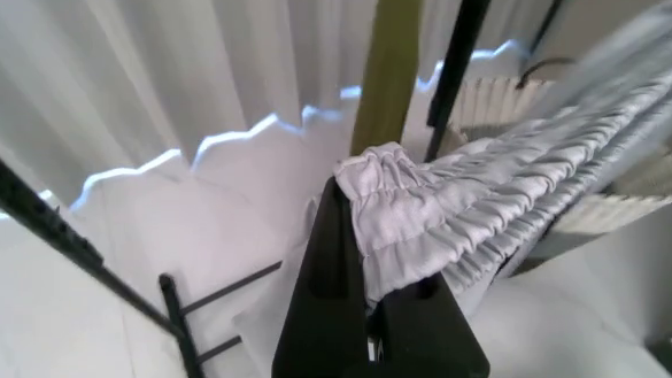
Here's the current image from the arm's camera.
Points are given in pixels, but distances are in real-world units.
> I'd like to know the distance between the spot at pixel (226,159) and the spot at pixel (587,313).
48.8 in
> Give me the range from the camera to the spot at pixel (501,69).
68.4 in
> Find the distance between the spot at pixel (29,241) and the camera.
45.3 in
